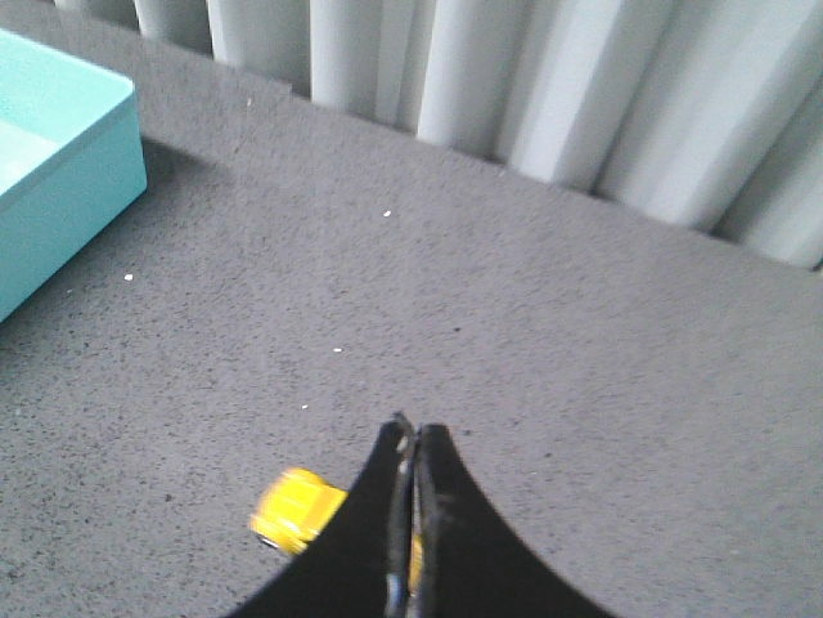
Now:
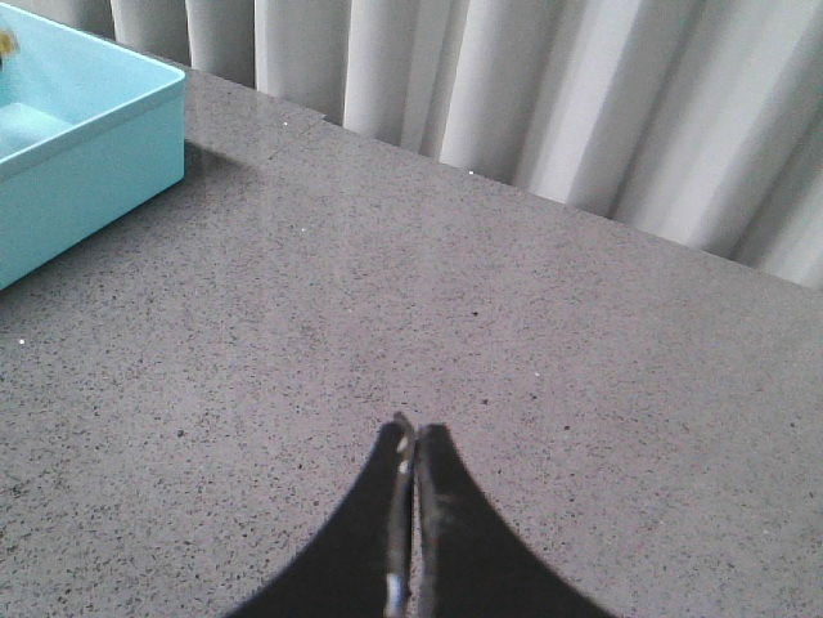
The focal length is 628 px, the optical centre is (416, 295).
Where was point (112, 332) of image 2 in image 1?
[88, 387]
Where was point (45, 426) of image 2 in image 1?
[32, 502]
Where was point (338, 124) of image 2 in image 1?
[306, 96]
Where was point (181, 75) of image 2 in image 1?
[131, 86]
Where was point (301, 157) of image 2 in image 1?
[269, 147]
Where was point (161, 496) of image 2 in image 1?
[154, 569]
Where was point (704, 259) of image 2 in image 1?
[691, 240]
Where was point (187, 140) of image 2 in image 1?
[144, 137]
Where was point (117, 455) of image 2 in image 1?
[107, 527]
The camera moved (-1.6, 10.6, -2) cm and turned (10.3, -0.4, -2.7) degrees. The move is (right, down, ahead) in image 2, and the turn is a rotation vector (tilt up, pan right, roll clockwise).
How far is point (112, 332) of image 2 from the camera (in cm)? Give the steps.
Match in image 1: (88, 387)
Lens distortion: small
Corrected for the turn = (88, 387) rotated by (-10.3, 0.4, 2.7) degrees = (73, 490)
Disparity in y = 490 - 332 = 158 px
Pixels from centre = 490 - 295 = 195 px
Depth = (focal length × move down - pixels from centre × move ahead) / disparity = (628 × 10.6 - 195 × (-2)) / 158 = (6656.8 - (-390)) / 158 = 7046.8 / 158 = 44.6 cm
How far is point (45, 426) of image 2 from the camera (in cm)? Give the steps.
Match in image 1: (32, 502)
Lens distortion: small
Corrected for the turn = (32, 502) rotated by (-10.3, 0.4, 2.7) degrees = (-4, 615)
Disparity in y = 615 - 426 = 189 px
Pixels from centre = 615 - 295 = 320 px
Depth = (focal length × move down - pixels from centre × move ahead) / disparity = (628 × 10.6 - 320 × (-2)) / 189 = (6656.8 - (-640)) / 189 = 7296.8 / 189 = 38.6 cm
